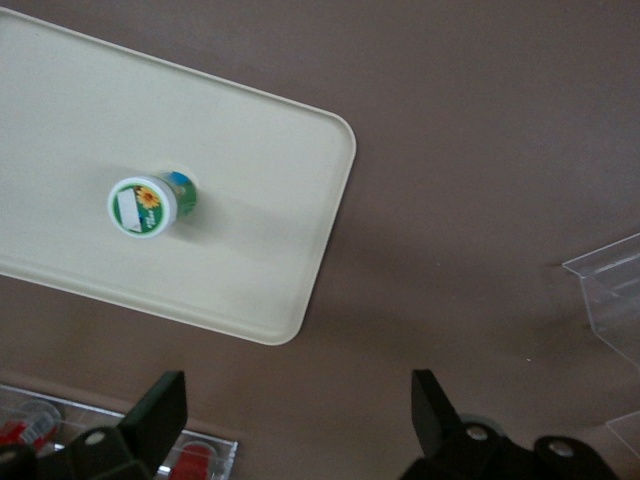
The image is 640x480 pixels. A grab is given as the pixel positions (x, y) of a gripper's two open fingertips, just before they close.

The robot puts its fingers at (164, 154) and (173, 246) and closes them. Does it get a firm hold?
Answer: Yes

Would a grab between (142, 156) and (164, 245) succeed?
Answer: Yes

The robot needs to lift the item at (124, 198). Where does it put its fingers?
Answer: [[133, 165], [170, 239]]

